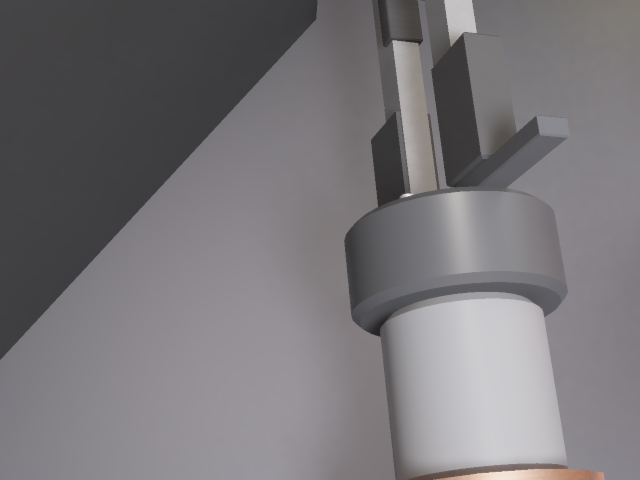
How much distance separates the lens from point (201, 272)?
399 mm

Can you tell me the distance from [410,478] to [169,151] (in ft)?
0.543

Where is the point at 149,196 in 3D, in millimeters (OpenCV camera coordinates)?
(-65, -17, 408)

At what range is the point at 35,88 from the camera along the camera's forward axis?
302 mm

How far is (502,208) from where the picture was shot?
0.306 m

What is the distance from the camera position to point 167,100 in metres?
0.378

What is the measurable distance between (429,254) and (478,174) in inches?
1.14

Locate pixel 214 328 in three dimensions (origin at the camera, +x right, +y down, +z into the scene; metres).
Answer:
(-0.038, 0.032, 0.388)

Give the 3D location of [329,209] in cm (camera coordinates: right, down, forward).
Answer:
(0.4, -1.2, 41.5)

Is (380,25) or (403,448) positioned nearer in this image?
(403,448)

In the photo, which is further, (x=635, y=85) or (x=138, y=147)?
(x=635, y=85)

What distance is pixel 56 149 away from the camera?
33.0 centimetres

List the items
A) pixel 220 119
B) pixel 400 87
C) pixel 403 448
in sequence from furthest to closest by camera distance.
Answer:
pixel 220 119 > pixel 400 87 > pixel 403 448

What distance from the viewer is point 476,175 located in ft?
1.022

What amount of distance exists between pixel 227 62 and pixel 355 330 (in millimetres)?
112

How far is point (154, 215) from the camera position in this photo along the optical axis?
1.344 feet

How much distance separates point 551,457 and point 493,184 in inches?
3.09

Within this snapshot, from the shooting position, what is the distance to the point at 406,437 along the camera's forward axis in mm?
302

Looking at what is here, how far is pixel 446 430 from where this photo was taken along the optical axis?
0.962ft

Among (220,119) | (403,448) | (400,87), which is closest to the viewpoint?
(403,448)

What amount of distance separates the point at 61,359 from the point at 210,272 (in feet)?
0.204

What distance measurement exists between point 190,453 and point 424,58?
196mm
